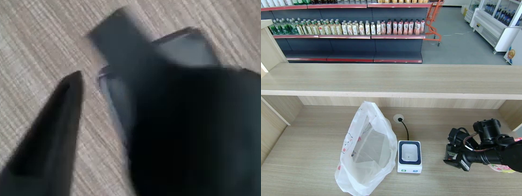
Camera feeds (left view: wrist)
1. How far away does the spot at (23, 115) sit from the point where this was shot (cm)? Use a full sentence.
The distance from the camera to the spot at (23, 115) is 17.2 centimetres.
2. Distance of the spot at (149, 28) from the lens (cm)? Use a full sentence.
Relative to the camera, the spot at (149, 28) sits at a depth of 16.9 centimetres.
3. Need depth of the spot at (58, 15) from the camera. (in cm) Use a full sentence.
Looking through the camera, the spot at (58, 15) is about 16.6 centimetres away.
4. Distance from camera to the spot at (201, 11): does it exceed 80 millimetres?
yep
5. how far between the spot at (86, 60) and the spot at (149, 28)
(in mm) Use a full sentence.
In the real scene, the spot at (86, 60) and the spot at (149, 28) are separated by 39 millimetres, point to point.
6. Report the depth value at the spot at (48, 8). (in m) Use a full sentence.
The camera sees the spot at (48, 8) at a depth of 0.165 metres.
